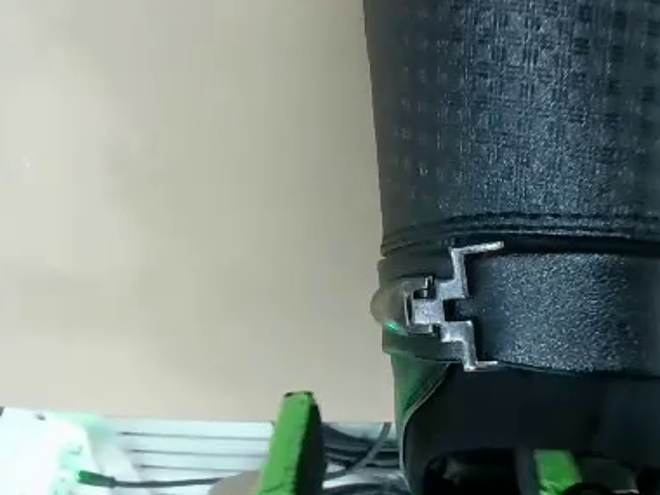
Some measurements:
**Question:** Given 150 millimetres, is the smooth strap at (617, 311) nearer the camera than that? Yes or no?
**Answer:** yes

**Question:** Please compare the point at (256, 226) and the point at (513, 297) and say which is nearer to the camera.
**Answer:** the point at (513, 297)

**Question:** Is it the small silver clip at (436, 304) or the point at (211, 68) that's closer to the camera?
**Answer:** the small silver clip at (436, 304)

